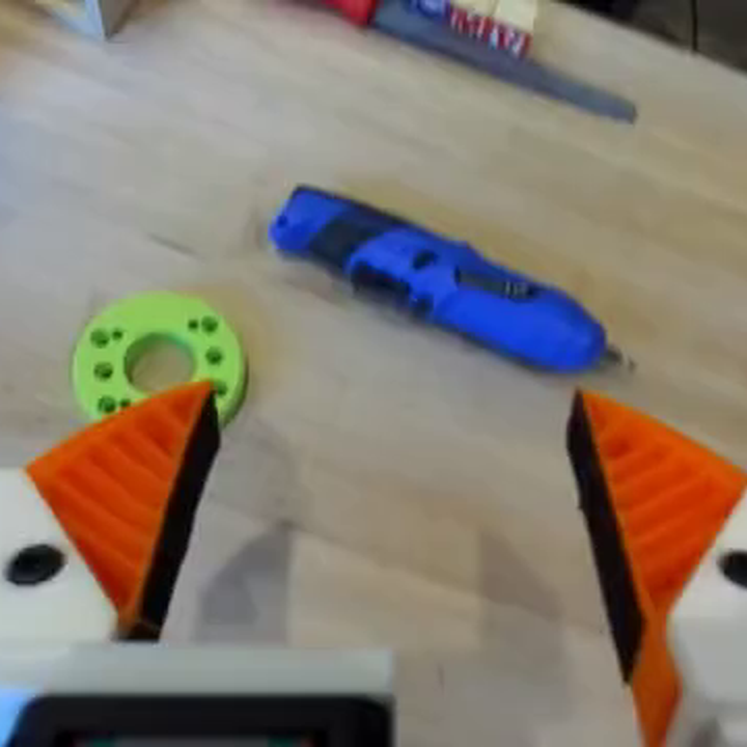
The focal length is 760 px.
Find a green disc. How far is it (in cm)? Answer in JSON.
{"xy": [148, 320], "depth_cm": 41.2}
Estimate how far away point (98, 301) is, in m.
0.432
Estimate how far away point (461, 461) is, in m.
0.433
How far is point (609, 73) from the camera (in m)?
0.565
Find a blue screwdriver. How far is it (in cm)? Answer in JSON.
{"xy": [405, 266], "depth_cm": 43.0}
